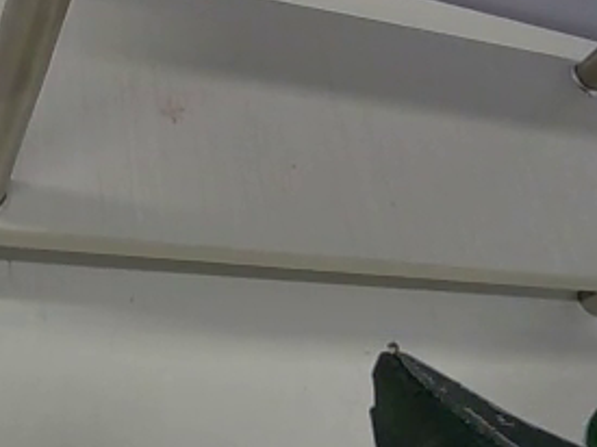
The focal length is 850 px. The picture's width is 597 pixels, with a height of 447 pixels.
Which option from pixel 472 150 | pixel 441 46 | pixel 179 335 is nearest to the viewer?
pixel 179 335

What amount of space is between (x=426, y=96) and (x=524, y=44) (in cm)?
25.0

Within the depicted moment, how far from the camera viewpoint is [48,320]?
456mm

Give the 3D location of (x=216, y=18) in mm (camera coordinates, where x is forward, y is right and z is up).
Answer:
(545, -53, 130)

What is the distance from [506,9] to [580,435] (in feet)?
1.320

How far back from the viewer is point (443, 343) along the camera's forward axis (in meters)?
0.582

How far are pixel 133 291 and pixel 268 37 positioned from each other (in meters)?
0.189

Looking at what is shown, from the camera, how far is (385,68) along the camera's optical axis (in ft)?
1.953

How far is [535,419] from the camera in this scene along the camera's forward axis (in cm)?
58.5

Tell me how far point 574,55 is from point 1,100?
631mm

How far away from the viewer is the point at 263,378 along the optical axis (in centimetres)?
50.2

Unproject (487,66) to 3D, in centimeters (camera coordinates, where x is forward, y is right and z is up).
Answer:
(65.0, 13.4, 11.3)

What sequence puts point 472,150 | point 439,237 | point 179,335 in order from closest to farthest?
point 179,335
point 439,237
point 472,150

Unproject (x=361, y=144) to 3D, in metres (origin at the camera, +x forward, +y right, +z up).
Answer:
(0.547, 0.038, 0.049)

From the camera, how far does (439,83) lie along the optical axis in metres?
0.614

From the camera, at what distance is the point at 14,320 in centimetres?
44.6

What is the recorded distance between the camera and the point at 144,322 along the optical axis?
48.4 cm

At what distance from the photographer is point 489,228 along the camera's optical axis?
56.0 centimetres

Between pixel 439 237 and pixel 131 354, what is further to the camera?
pixel 439 237

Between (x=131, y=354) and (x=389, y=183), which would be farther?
(x=389, y=183)

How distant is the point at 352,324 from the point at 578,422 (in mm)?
175

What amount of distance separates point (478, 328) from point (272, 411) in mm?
180

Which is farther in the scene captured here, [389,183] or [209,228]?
[389,183]
